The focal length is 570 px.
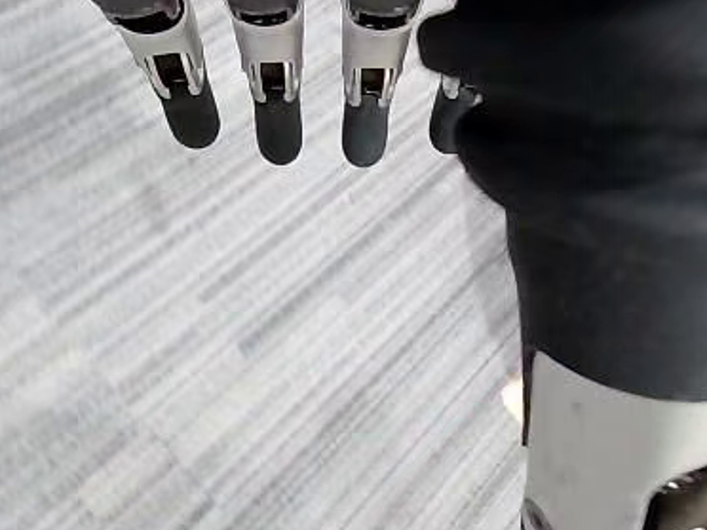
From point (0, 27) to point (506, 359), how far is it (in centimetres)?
65.6

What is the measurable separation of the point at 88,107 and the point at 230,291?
21.9cm

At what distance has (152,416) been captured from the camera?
1.728 ft

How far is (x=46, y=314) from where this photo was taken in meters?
0.499

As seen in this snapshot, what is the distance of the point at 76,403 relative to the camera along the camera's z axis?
0.498 meters

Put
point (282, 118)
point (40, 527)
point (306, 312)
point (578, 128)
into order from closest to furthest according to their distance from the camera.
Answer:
point (578, 128), point (282, 118), point (40, 527), point (306, 312)

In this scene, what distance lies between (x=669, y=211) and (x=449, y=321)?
26.26 inches

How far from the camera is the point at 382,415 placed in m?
0.649

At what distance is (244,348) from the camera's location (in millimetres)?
581

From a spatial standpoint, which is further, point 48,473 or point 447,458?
point 447,458

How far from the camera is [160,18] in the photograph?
0.407 feet

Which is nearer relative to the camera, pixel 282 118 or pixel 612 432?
pixel 612 432

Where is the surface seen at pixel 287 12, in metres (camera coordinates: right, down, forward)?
(-0.015, -0.059, 0.138)

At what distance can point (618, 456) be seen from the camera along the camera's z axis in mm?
74

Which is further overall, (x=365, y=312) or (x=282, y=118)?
(x=365, y=312)

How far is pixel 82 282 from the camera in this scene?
517 mm

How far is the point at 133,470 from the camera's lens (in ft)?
1.679

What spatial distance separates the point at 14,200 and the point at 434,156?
47.5cm

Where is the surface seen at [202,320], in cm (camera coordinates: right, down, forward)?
(-15.0, 5.5, 56.4)

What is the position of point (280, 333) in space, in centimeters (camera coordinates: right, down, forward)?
(-7.8, 7.3, 60.3)

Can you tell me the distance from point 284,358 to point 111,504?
211 millimetres

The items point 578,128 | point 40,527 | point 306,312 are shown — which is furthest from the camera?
point 306,312
